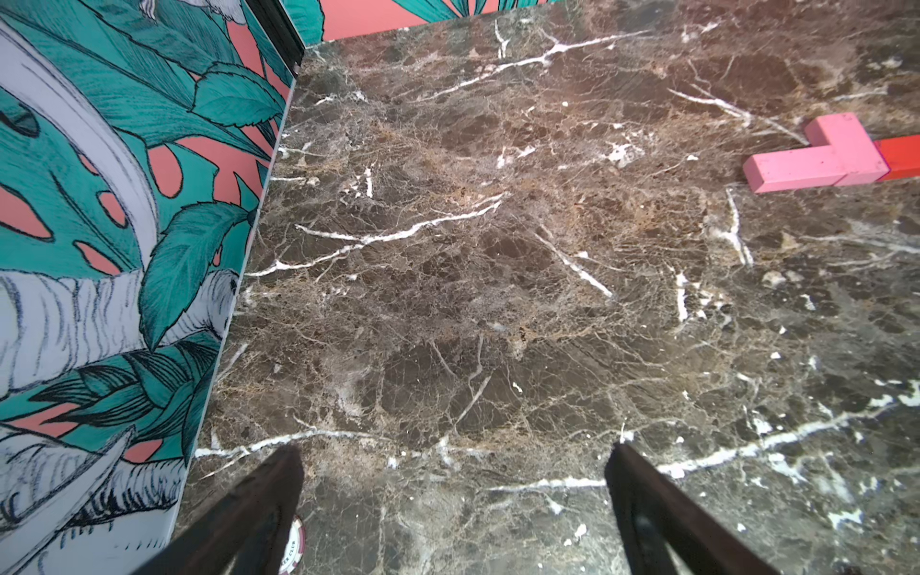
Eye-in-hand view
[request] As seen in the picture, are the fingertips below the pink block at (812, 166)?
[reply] yes
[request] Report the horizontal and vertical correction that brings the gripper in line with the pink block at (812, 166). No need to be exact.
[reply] 0.30 meters right, 0.04 meters up
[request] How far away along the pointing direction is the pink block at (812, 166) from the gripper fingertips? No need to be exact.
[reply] 0.22 meters
